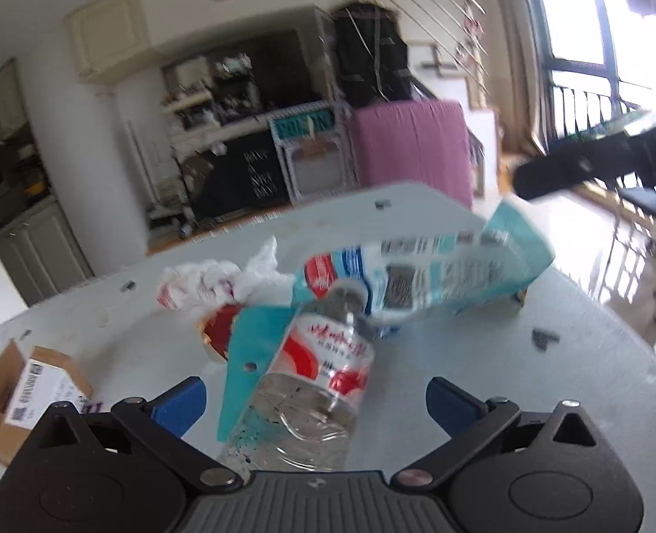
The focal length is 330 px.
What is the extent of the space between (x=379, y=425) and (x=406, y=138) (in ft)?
5.896

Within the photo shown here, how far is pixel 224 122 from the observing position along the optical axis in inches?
70.04

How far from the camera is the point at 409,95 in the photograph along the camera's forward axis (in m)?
1.754

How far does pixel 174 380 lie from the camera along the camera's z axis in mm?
264

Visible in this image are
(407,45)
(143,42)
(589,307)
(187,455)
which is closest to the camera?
(187,455)

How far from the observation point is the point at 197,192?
189.6cm

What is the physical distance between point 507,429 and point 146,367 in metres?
0.319

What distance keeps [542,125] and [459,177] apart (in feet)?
3.968

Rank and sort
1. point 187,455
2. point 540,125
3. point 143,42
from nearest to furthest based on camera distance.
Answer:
1. point 187,455
2. point 143,42
3. point 540,125

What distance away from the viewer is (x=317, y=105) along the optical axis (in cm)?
174.5

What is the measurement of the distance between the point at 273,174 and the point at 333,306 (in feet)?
6.050

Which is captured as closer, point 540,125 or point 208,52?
point 208,52

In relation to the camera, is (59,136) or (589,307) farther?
(59,136)

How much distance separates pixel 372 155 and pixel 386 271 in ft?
5.368

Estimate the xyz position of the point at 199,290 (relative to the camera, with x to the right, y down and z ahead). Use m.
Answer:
(-0.128, 0.023, 0.318)

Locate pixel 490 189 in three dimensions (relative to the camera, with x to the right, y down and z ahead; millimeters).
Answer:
(1195, -591, 2219)

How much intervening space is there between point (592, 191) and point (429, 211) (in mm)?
2501

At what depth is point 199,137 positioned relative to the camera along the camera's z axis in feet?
5.743

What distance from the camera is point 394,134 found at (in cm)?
172.0

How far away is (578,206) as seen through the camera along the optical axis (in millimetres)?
1962

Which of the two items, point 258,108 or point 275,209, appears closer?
point 258,108

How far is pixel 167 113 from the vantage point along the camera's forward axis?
1.677 m

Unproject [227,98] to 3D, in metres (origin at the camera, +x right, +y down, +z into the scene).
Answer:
(-0.583, -1.015, 1.754)
